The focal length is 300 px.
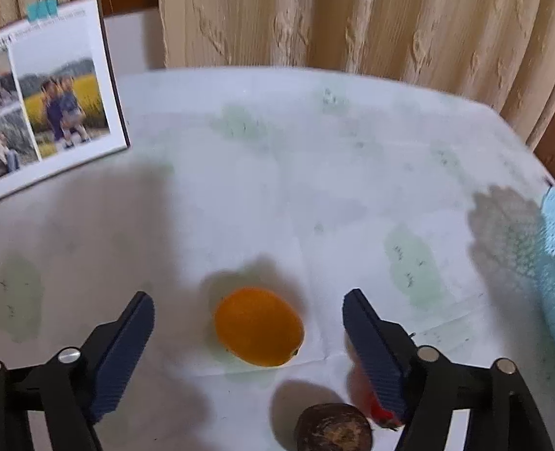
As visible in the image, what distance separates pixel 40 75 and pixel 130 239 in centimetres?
15.7

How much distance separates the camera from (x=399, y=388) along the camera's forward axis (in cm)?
6.8

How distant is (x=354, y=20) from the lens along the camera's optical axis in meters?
0.42

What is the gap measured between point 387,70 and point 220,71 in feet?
1.45

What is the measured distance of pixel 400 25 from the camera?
0.47m

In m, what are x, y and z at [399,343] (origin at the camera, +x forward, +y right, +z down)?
(0.080, 0.037, 0.036)

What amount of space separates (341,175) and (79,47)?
24.3cm

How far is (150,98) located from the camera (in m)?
0.27

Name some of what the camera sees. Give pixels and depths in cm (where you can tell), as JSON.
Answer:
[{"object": "red tomato", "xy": [380, 410]}, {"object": "orange oval fruit", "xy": [259, 326], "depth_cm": 13.0}, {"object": "dark passion fruit", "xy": [332, 440], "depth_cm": 10.6}]

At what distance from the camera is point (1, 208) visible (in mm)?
175

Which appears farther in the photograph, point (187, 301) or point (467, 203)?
point (467, 203)

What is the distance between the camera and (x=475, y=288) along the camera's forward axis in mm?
190

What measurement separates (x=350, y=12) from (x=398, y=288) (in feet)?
1.55

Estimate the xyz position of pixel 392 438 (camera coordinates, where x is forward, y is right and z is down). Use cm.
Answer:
(12.4, 6.6, 11.6)

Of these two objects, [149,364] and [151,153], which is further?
[151,153]

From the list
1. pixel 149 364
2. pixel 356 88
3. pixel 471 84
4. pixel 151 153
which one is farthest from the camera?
pixel 471 84

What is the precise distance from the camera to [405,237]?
21.2 cm

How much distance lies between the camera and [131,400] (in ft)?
0.40
